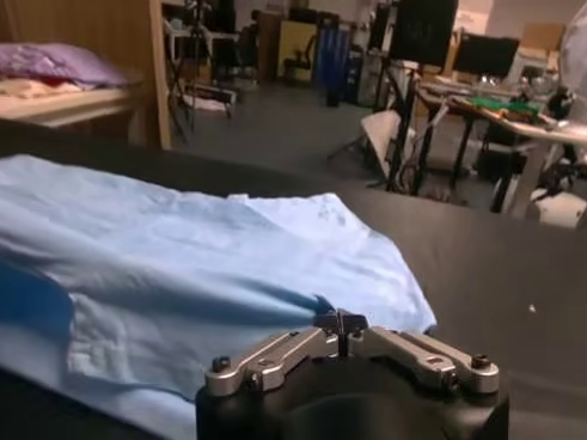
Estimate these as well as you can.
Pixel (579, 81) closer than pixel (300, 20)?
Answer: Yep
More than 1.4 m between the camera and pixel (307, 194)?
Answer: Nope
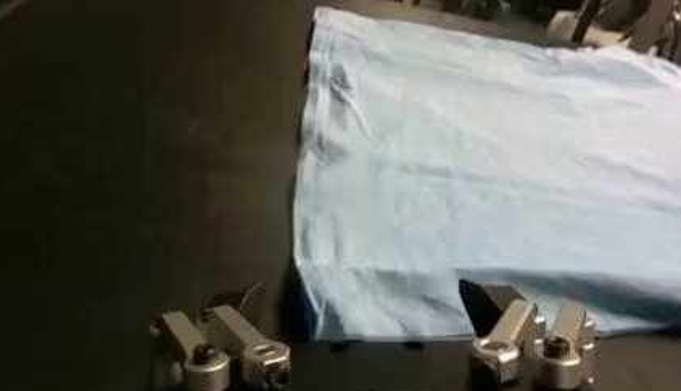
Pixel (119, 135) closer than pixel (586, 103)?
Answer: Yep
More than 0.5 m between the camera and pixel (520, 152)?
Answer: Nope
